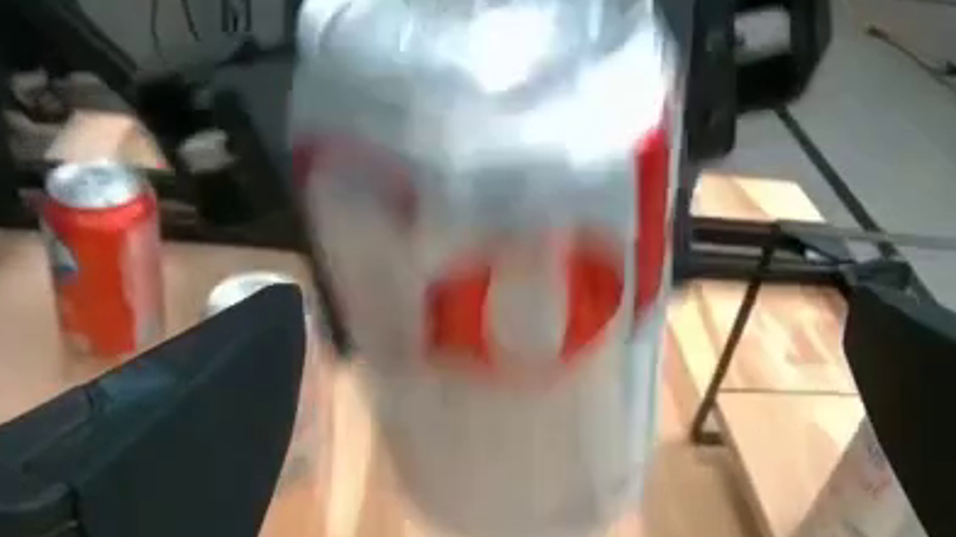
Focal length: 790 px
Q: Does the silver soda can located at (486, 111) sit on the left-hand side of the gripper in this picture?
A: yes
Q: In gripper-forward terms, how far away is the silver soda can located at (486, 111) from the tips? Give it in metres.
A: 0.013 m
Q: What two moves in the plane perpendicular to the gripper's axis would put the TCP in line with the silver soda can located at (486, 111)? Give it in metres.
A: left 0.016 m / up 0.027 m
